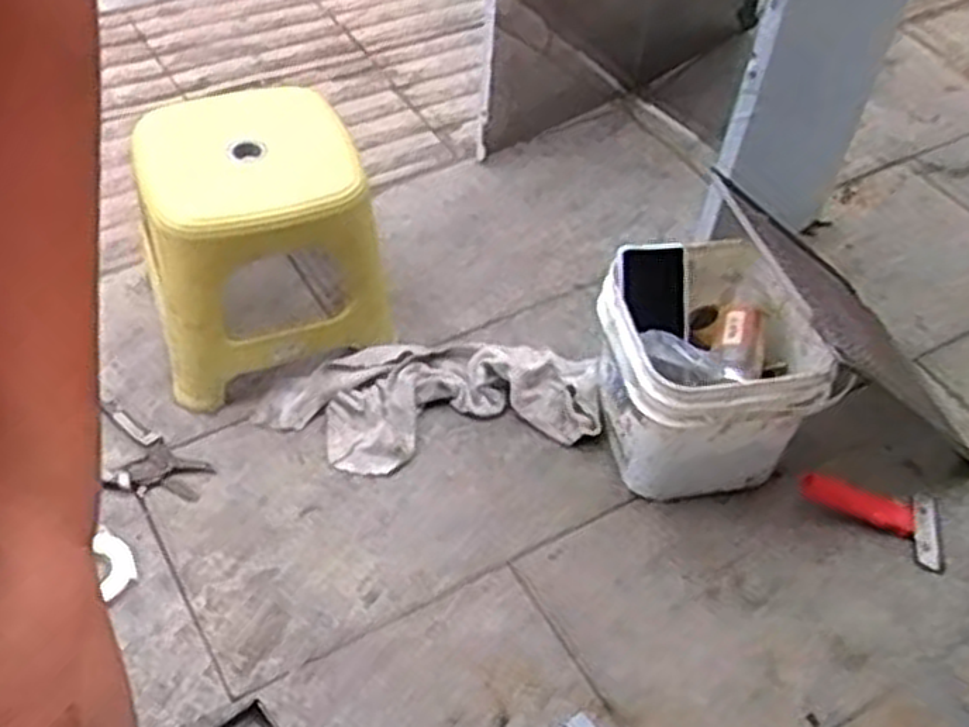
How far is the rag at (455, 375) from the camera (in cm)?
117.9
